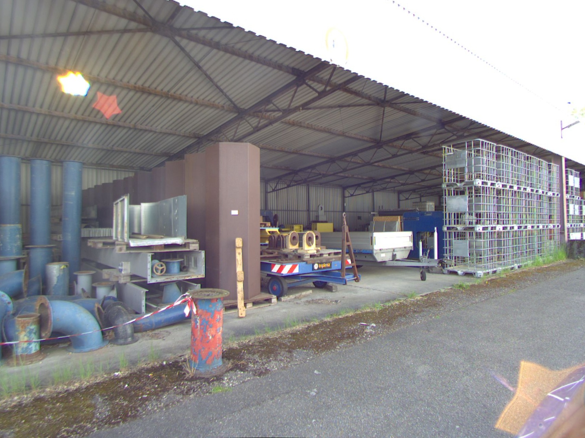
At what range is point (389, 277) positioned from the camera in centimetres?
928

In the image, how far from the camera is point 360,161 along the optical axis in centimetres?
2031

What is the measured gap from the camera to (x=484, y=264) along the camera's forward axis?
1095cm

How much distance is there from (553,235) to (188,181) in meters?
14.8

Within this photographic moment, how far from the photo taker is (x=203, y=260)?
5.45 m

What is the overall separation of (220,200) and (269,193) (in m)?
17.4

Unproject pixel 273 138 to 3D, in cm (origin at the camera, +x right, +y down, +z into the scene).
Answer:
(-81, -326, 1529)

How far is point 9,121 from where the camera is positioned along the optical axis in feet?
35.7

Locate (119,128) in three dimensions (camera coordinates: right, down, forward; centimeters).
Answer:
(-612, -308, 1237)

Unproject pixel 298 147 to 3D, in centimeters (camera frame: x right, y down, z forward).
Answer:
(25, -321, 1689)

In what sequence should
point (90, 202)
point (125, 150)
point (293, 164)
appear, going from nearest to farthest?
point (90, 202) → point (125, 150) → point (293, 164)

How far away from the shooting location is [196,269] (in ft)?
21.5

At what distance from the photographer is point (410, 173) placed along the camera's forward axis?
941 inches

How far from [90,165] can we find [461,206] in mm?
15254

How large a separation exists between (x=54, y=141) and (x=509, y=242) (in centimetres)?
1543

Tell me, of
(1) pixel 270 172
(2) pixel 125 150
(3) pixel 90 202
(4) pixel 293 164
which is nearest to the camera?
(3) pixel 90 202

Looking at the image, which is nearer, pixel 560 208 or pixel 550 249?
pixel 550 249

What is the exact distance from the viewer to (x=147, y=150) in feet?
49.4

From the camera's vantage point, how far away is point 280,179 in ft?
77.6

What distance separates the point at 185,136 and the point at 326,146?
659 centimetres

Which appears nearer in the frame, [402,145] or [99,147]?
[99,147]

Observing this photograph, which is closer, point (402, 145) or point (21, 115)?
point (21, 115)

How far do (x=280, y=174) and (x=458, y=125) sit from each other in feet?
33.3
